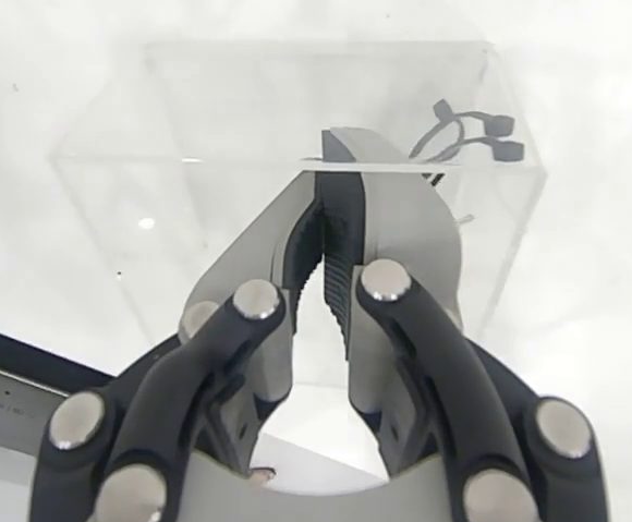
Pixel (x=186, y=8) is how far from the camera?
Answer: 10.4 cm.
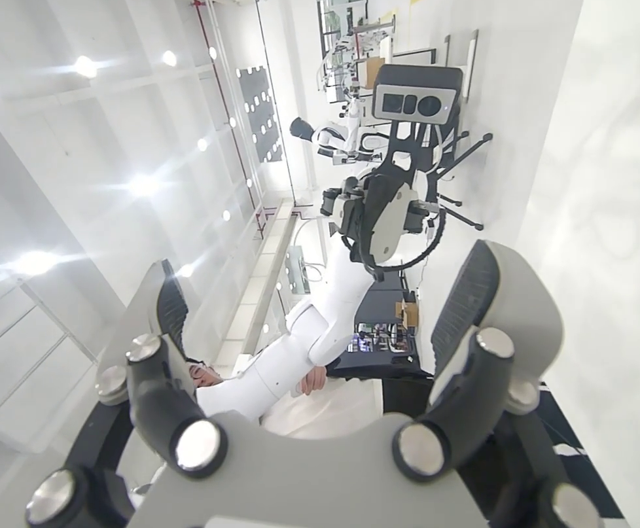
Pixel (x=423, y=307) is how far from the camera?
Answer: 431.3 cm.
